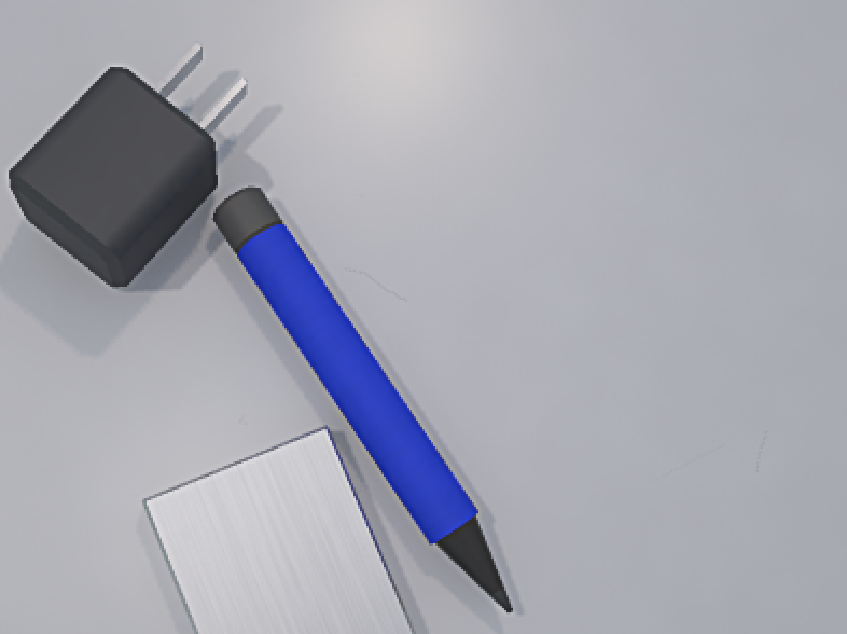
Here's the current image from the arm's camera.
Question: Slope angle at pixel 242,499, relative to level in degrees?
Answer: 0

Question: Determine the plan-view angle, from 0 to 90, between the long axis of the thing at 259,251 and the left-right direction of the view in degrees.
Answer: 56

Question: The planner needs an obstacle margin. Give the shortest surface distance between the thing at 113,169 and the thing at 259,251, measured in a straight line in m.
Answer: 0.004

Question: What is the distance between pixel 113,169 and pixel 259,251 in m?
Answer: 0.036

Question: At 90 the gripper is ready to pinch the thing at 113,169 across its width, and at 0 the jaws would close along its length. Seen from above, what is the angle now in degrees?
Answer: 53

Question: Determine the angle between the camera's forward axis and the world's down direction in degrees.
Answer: 17

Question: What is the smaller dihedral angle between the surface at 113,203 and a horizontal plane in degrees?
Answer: 0

